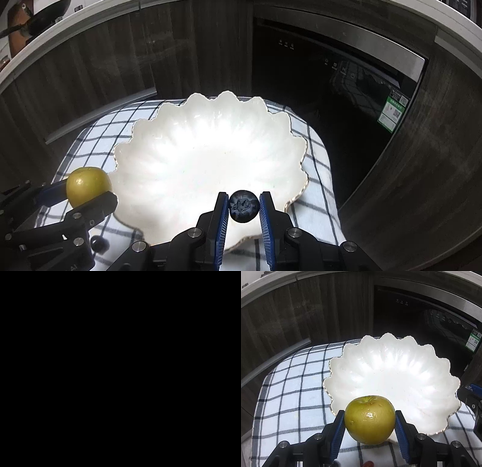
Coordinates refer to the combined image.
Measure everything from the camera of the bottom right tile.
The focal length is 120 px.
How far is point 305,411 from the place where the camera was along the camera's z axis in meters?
0.252

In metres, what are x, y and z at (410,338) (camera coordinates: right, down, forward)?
(0.138, -0.088, 0.322)

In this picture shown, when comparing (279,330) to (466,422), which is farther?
(279,330)

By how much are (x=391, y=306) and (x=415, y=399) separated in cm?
52.8

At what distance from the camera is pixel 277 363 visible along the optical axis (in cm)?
53.5

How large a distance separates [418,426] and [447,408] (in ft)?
0.228

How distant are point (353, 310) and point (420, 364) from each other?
0.540 meters

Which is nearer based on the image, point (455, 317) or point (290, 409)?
point (290, 409)

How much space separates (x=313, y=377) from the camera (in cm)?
32.6

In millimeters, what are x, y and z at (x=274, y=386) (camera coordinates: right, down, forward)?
(-268, 46, 304)

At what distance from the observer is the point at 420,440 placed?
0.060 meters

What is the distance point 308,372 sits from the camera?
34.2 centimetres

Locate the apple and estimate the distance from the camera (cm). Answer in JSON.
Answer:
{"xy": [370, 419], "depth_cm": 8.6}

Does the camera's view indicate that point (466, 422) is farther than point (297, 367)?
No

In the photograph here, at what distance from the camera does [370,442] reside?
8.5cm

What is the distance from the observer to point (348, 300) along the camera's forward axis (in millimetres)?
618

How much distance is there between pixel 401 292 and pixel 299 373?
55.6 cm

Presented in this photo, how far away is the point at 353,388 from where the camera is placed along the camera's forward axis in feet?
0.930
